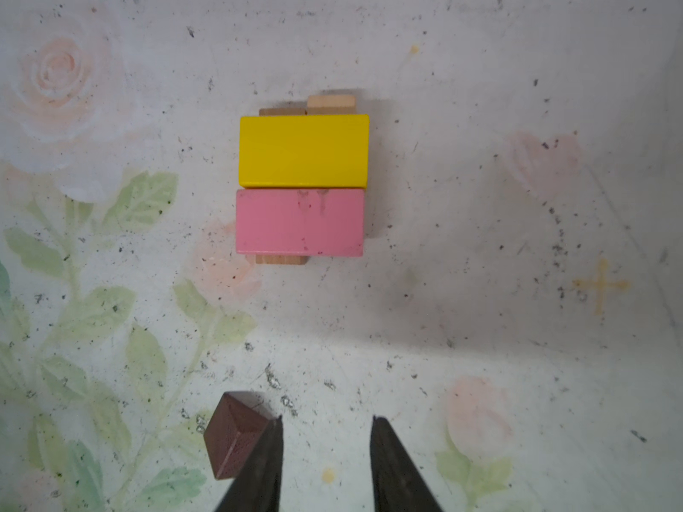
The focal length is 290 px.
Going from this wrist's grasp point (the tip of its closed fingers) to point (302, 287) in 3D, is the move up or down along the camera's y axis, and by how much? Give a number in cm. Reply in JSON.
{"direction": "up", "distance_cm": 3.8}

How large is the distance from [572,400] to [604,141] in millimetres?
125

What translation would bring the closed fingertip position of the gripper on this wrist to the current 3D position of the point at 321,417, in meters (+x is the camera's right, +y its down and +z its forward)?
(-0.006, 0.031, 0.067)

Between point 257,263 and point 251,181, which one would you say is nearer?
point 251,181

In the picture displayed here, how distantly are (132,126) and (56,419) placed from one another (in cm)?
17.7

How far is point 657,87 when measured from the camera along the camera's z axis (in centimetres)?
15.4

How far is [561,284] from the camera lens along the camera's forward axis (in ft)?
0.506

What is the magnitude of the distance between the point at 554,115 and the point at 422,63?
0.072 metres

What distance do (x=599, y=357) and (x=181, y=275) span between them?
23.1 centimetres

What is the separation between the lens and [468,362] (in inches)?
6.12

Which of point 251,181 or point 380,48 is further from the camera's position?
point 380,48

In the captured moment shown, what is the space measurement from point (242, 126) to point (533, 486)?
0.227 m

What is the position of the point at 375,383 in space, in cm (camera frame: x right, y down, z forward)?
(1.8, 6.7, 15.8)

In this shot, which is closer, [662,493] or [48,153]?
[662,493]

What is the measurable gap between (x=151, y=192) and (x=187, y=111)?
4.9 cm

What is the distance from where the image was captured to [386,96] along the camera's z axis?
0.161 m

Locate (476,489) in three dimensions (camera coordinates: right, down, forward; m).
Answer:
(0.073, 0.119, 0.154)

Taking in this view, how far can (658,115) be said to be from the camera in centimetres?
15.4

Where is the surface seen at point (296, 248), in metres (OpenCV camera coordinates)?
(-0.021, -0.003, 0.132)

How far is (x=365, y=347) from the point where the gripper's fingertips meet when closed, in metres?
0.070

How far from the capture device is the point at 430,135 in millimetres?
159

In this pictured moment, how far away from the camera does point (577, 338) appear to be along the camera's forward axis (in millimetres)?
153

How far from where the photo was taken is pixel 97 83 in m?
0.169

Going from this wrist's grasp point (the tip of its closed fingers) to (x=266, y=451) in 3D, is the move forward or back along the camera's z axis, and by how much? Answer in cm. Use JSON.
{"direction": "back", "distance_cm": 1.8}

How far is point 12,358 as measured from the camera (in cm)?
16.9
